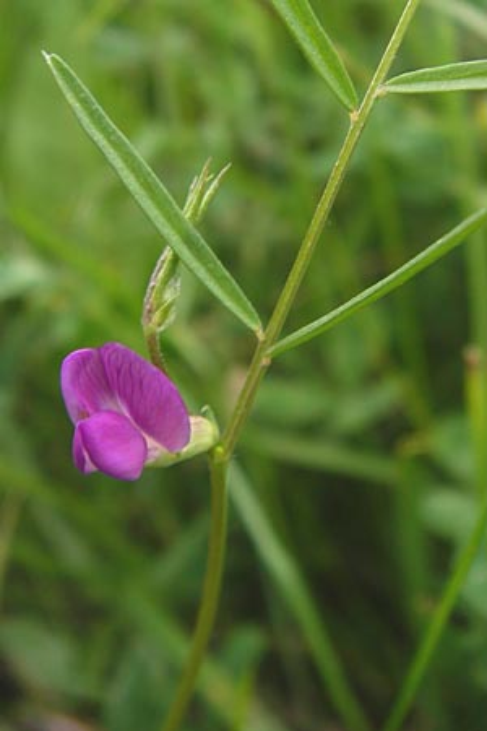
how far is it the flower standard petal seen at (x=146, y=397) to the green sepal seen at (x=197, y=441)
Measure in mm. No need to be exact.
roughly 7 millimetres
